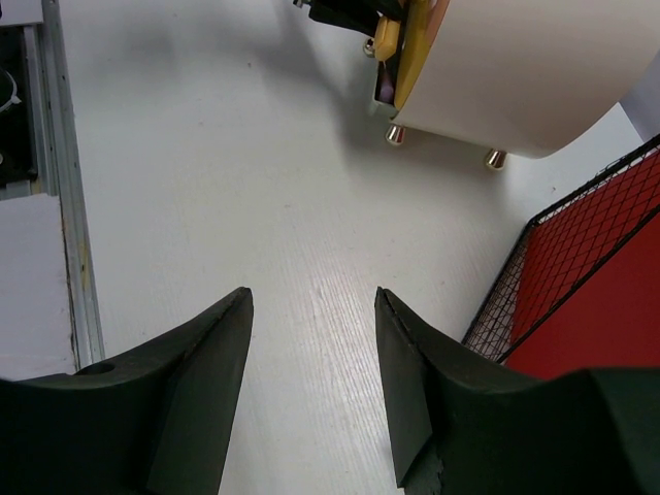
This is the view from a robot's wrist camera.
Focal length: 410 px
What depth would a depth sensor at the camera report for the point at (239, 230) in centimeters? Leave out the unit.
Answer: 42.5
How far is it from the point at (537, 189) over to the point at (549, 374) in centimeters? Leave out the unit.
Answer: 25.8
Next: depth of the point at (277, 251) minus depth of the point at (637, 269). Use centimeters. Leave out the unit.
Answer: 16.2
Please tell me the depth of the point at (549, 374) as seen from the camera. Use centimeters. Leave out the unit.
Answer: 32.6
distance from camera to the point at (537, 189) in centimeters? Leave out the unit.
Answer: 49.5
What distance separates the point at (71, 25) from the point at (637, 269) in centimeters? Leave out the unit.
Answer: 63.1
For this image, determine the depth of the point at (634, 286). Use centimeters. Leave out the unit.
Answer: 26.0
